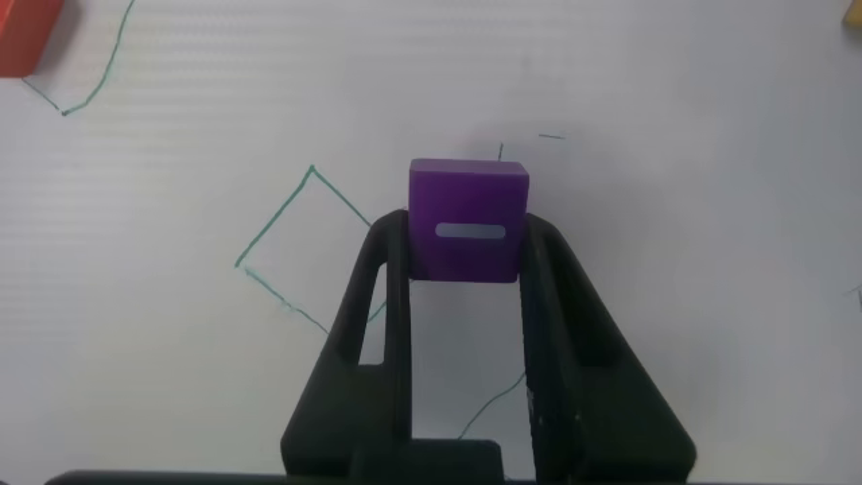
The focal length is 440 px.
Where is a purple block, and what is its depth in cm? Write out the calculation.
Position in the image: (468, 193)
Endpoints: (465, 280), (470, 160)
Apparent size = √((470 - 465)² + (280 - 160)²) = 120 px
True size ≈ 3.2 cm
Distance from the camera = focal length · true size / apparent size = 440 · 3.2 / 120 = 11.7 cm
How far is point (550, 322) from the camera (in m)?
0.09
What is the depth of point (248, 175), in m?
0.14
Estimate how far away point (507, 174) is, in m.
0.11
